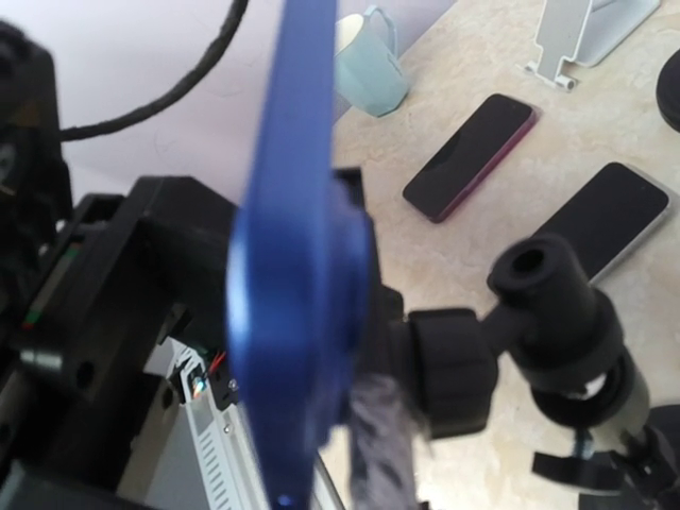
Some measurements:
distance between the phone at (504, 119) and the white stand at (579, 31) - 0.11m
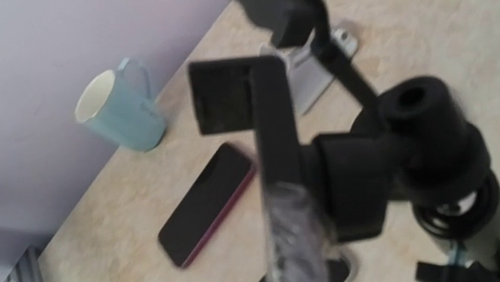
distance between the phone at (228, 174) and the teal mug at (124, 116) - 0.18m
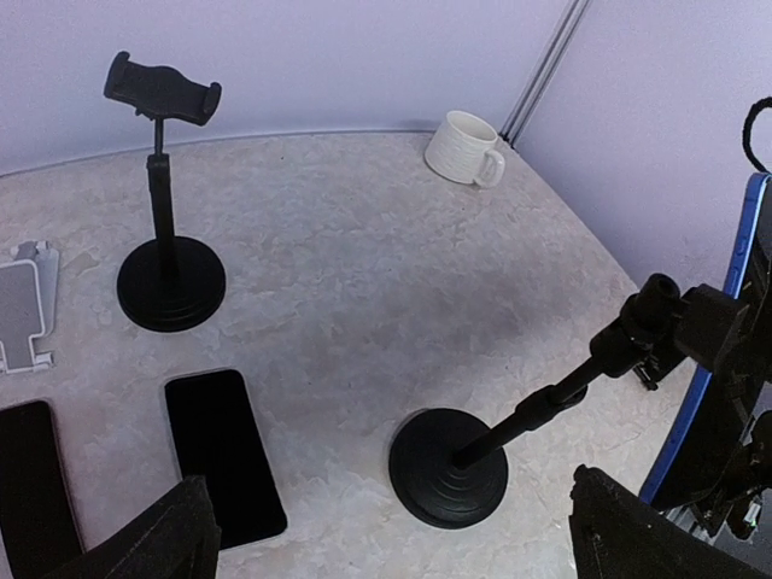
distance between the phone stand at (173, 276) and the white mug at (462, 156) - 0.45m
